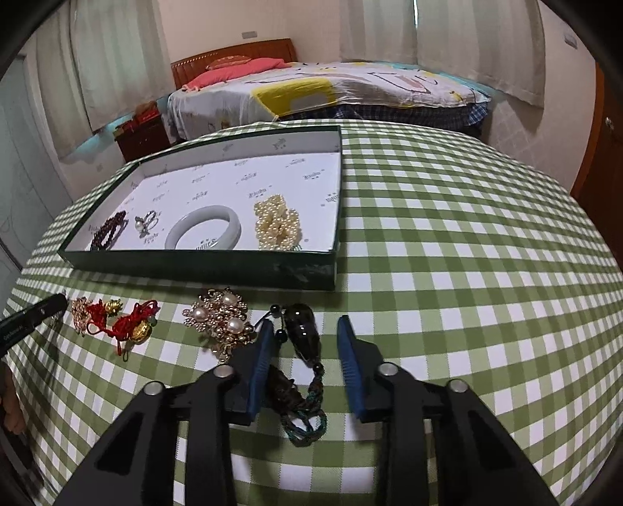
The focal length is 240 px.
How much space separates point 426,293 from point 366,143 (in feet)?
0.774

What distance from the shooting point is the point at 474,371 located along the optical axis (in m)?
0.098

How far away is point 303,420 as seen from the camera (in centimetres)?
9.5

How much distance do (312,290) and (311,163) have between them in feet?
0.558

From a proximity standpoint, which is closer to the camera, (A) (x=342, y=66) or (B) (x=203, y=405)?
(B) (x=203, y=405)

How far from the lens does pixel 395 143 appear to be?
27.9 cm

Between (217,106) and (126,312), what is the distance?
2.369 ft

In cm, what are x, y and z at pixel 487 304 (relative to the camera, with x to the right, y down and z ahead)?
(12.2, 2.5, 12.3)

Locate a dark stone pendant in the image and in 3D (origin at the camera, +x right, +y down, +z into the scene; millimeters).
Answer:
(300, 331), at (-2, 32, 118)

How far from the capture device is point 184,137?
1.449m

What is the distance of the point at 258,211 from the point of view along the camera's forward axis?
181 mm

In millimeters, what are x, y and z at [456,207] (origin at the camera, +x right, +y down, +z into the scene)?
(144, -57, 188)

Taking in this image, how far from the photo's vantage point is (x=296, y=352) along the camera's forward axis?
0.123 metres

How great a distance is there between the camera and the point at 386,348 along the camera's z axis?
0.118 m

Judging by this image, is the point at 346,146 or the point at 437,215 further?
the point at 346,146

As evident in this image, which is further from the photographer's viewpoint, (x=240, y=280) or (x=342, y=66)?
(x=342, y=66)

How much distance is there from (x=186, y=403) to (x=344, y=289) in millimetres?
110

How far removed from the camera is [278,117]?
0.466 metres

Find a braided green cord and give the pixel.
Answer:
[308,420]
